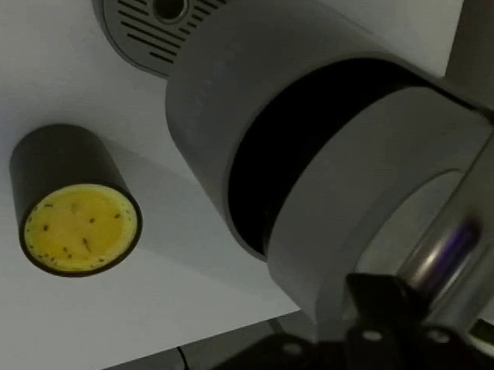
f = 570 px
Does the dark candle cup have a width below 200 mm? yep
With respect to the image's vertical axis, is the lid displaced down or up from the dark candle cup? up
in this photo, which way does the dark candle cup have to slide to end up at the lid: right or left? right
Does the dark candle cup have to move farther from or closer to the camera to get to the lid? closer
